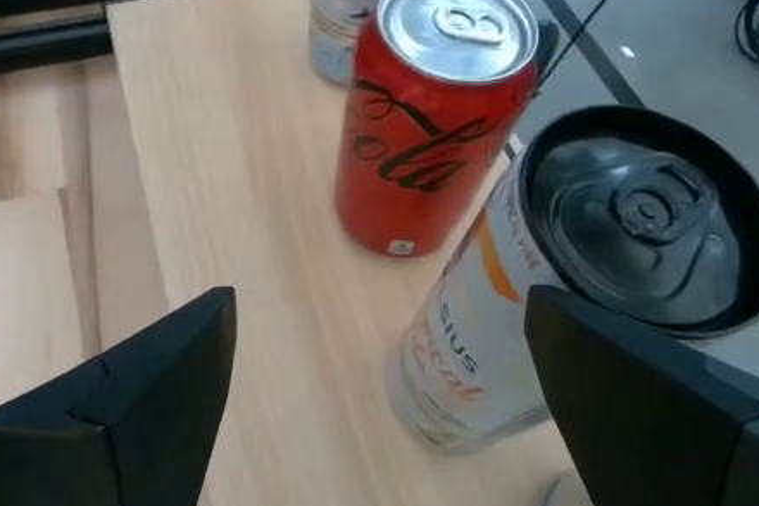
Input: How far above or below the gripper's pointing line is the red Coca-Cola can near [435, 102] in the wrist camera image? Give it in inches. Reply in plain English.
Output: About 1.0 inches up.
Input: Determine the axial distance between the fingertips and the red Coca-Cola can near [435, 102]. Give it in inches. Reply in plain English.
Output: Close to 3.3 inches.
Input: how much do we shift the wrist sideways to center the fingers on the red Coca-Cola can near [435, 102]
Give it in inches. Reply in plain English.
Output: My estimate is 0.8 inches right.
